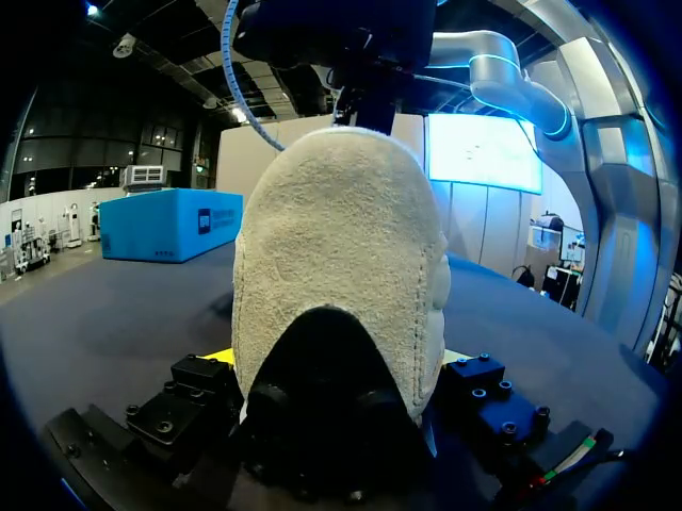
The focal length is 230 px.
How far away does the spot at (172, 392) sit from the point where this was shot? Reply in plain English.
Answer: It's roughly 5 cm from the lens.
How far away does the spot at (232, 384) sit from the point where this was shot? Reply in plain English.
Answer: It's roughly 7 cm from the lens.
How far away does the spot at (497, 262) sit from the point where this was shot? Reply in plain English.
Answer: It's roughly 215 cm from the lens.
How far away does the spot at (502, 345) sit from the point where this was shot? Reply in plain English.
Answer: It's roughly 15 cm from the lens.
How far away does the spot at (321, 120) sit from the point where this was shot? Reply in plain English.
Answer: It's roughly 203 cm from the lens.
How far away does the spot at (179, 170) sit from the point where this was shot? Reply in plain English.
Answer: It's roughly 460 cm from the lens.
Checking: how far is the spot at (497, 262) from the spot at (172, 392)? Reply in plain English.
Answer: It comes to 282 cm.
